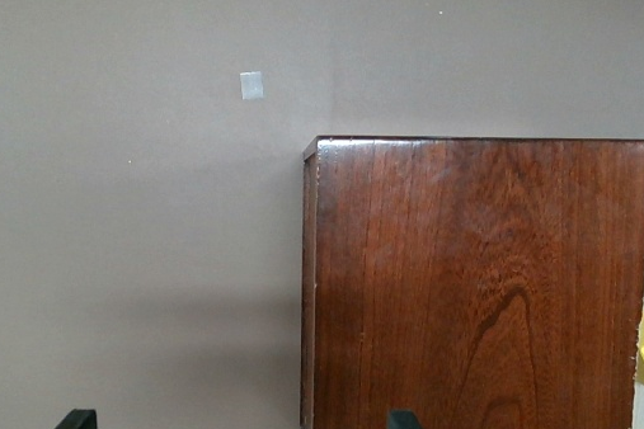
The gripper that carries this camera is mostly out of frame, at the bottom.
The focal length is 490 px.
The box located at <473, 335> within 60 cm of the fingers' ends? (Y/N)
Y

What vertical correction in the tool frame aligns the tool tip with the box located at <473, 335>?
down 3.2 cm

